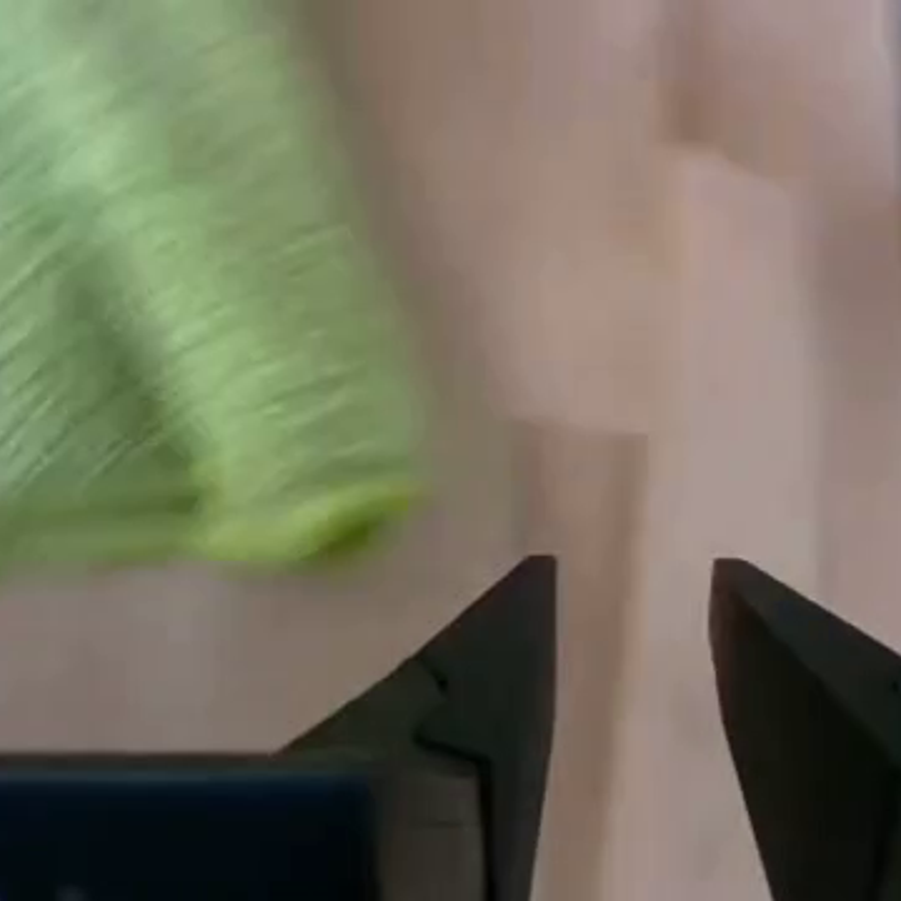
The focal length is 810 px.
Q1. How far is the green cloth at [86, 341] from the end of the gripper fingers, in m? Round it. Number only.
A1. 0.08

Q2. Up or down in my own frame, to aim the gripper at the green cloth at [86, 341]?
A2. up

